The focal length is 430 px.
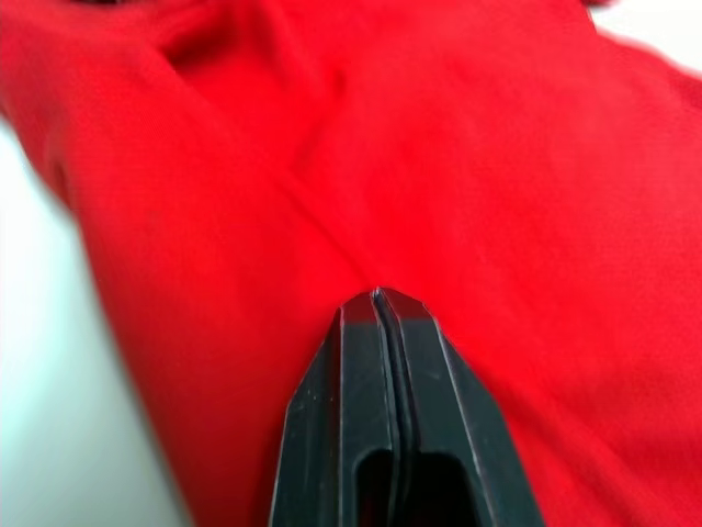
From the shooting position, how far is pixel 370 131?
0.433ft

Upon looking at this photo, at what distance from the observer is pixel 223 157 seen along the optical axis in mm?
116

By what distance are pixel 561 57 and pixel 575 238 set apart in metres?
0.11

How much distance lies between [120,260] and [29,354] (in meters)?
0.03

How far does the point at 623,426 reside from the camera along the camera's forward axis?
0.09 metres

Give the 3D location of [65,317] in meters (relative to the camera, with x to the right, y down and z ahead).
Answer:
(-0.069, 0.014, 0.102)

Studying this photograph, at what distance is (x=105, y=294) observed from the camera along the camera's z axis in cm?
9.7

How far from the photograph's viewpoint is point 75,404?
91mm

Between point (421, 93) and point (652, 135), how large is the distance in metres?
0.09

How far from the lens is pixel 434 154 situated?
0.13m

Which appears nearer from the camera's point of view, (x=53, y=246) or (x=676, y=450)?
(x=676, y=450)

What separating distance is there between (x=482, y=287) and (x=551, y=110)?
94 mm

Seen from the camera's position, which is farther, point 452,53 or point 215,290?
point 452,53

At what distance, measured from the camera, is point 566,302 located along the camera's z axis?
0.11 m

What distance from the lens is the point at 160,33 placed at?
0.14 metres

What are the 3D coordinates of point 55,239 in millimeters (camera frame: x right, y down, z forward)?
(-80, -5, 115)

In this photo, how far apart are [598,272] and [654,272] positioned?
0.056 feet

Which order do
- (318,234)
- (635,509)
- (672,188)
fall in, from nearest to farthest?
(635,509) → (318,234) → (672,188)

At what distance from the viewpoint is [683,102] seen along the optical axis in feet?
0.57

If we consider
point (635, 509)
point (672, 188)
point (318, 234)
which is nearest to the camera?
point (635, 509)

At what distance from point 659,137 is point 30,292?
0.21 meters

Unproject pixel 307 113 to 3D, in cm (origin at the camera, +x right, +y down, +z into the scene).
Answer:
(-1.4, -4.7, 13.7)
